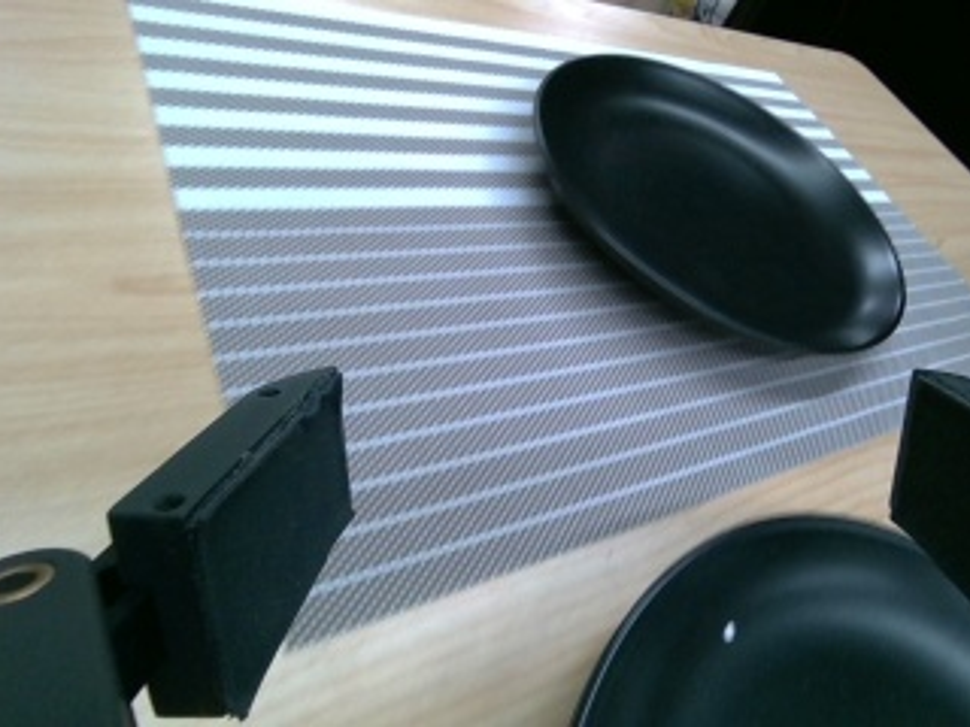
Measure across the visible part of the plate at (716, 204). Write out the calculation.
Actual size ≈ 20.6 cm
Edge pixels: (539, 86), (895, 323)
Size in pixels = √((895 − 539)² + (323 − 86)²) = 428 px
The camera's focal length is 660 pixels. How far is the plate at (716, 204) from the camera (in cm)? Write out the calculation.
Distance from the camera = focal length × actual size / size in pixels = 660 × 20.6 / 428 = 31.8 cm
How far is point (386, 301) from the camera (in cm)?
23.5
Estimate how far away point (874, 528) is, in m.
0.196
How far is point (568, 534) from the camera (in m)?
0.210
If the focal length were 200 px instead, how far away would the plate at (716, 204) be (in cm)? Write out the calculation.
Distance from the camera = focal length × actual size / size in pixels = 200 × 20.6 / 428 = 9.6 cm
